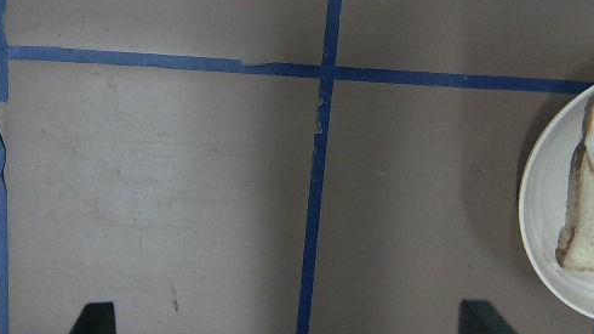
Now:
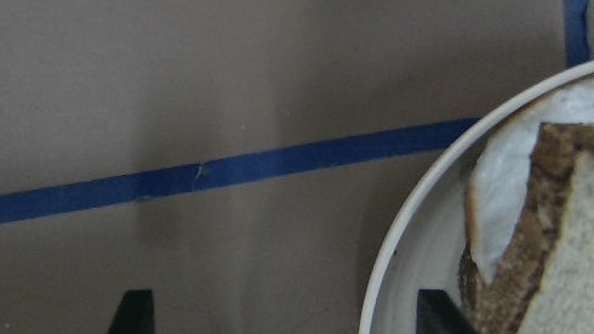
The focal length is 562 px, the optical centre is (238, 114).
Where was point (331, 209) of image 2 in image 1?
[518, 112]
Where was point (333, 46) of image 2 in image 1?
[539, 36]
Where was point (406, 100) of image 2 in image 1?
[566, 68]
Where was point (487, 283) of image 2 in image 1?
[590, 154]
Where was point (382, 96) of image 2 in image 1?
[555, 64]
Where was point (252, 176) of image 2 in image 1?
[487, 88]
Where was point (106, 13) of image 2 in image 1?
[444, 0]
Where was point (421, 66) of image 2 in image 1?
[577, 54]
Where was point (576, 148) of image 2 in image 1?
out of view
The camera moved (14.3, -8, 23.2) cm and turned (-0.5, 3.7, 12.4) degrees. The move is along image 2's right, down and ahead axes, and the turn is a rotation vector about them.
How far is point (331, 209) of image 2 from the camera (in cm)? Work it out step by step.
Same point in image 1: (518, 112)
Lens distortion: small
With the camera's turn undone = (518, 112) rotated by (0.5, -3.7, -12.4) degrees = (467, 53)
Disparity in y = 53 - 209 = -156 px
Pixels from centre = 53 - 114 = -61 px
Depth = (focal length × move down - pixels from centre × move ahead) / disparity = (562 × (-8) - (-61) × 23.2) / (-156) = (-4496 - (-1415.2)) / (-156) = -3080.8 / (-156) = 19.7 cm
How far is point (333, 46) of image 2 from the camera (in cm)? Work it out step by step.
Same point in image 1: (539, 36)
Lens distortion: small
With the camera's turn undone = (539, 36) rotated by (0.5, -3.7, -12.4) degrees = (471, -24)
Disparity in x = 471 - 333 = 138 px
Pixels from centre = 471 - 238 = 233 px
Depth = (focal length × move right - pixels from centre × move ahead) / disparity = (562 × 14.3 - 233 × 23.2) / 138 = (8036.6 - 5405.6) / 138 = 2631 / 138 = 19.1 cm
